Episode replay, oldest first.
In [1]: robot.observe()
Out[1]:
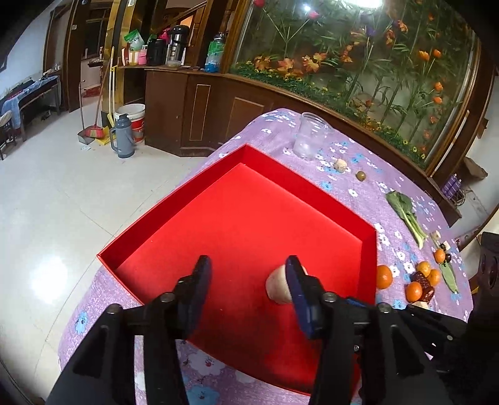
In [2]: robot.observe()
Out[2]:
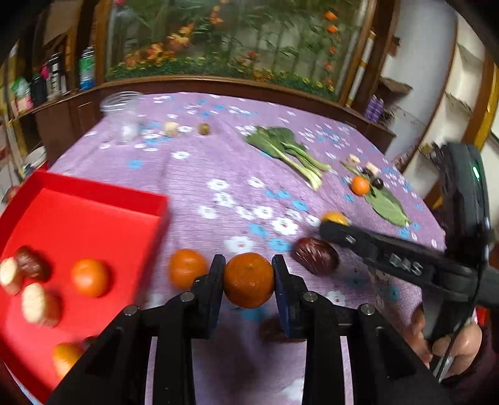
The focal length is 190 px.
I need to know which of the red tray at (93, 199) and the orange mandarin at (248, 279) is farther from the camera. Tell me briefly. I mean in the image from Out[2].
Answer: That would be the red tray.
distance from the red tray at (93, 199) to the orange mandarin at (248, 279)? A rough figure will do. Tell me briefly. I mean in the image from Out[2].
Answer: They're about 8 inches apart.
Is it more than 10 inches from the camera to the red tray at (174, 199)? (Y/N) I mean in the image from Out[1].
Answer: N
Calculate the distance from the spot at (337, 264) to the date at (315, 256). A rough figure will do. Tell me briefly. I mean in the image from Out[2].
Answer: They're about 1 inch apart.
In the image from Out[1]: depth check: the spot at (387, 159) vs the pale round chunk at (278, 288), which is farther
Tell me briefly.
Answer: The spot at (387, 159), it's more distant.
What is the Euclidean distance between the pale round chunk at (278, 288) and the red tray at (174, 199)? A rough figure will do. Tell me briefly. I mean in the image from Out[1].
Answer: About 5 inches apart.
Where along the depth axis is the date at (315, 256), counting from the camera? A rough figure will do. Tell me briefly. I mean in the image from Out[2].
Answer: About 7 inches.
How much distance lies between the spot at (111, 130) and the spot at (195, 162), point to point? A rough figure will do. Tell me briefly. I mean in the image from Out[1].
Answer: Roughly 33 inches.
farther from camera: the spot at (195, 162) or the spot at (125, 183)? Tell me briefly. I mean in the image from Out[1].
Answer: The spot at (195, 162).
